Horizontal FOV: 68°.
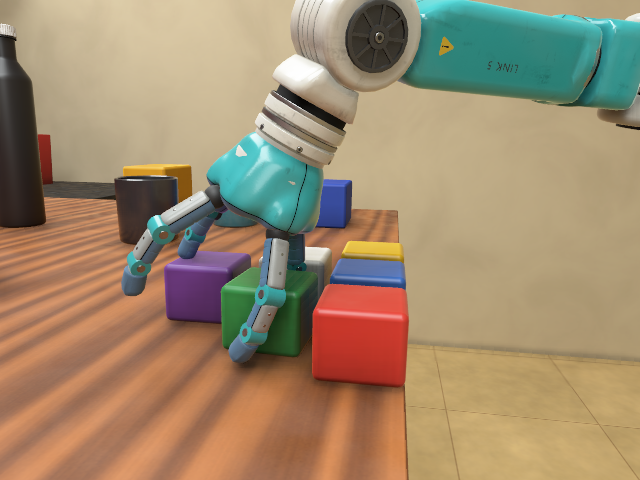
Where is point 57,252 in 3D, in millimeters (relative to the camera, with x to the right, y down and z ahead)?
(-356, 17, 639)

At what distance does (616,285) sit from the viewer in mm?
2211

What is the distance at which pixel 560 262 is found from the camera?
2230 millimetres

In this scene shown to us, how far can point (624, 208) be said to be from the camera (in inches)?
84.27

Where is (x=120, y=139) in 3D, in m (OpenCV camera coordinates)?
(-1.036, -0.522, 2.449)

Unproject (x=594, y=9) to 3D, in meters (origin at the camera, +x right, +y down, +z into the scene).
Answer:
(1.167, -0.980, 2.006)

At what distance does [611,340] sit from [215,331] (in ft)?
7.975

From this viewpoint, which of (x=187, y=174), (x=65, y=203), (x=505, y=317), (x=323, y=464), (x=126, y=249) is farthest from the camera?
(x=505, y=317)

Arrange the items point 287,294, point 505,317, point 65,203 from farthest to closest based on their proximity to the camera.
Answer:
point 505,317 → point 65,203 → point 287,294

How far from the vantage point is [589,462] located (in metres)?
1.533

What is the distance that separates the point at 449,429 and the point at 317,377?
158.8 cm

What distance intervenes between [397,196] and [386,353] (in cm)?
204.4

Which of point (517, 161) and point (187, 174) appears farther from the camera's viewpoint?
point (517, 161)

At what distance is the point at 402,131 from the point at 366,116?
0.605 ft

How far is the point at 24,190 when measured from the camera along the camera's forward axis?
79.9 cm

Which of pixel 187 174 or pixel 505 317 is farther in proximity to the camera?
pixel 505 317

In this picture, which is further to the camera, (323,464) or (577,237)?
(577,237)

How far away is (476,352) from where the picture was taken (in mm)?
2336

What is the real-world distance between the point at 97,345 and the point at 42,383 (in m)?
0.058

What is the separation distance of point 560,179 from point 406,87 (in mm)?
821

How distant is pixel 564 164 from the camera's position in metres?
2.143

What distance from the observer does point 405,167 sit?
2255 mm

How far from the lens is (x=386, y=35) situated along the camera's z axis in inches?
11.06
